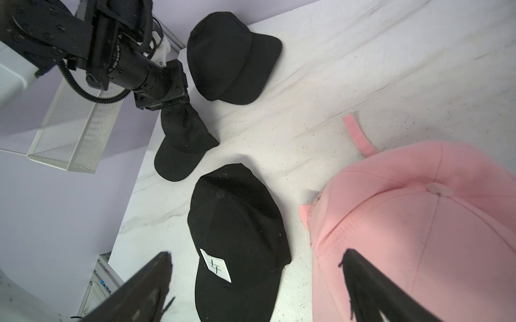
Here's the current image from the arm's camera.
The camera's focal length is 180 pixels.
Query: How far do I shift left or right to line up with the bunched black cap at (181, 144)? Measure in centimetres. A rough figure will do. Say it as you would aloud.
Result: seventeen centimetres to the left
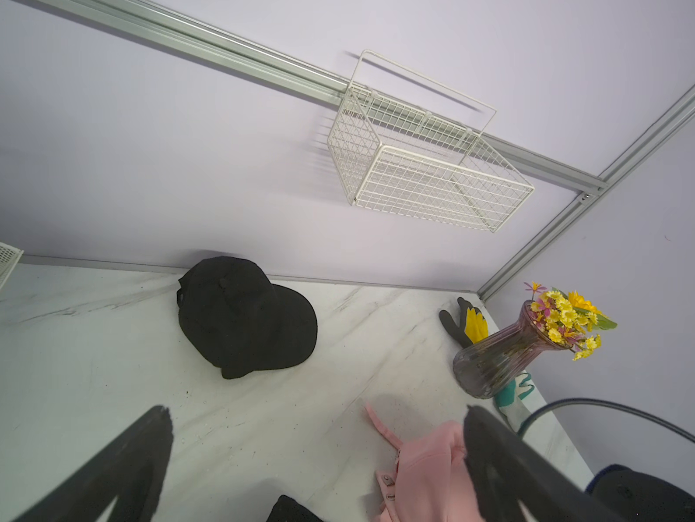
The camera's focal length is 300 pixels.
Query: How far do I shift left or right to line up with the pink cap at (426, 470)? Measure in centimetres. A rough figure will do. Say it as you would aloud.
Result: fifteen centimetres to the right
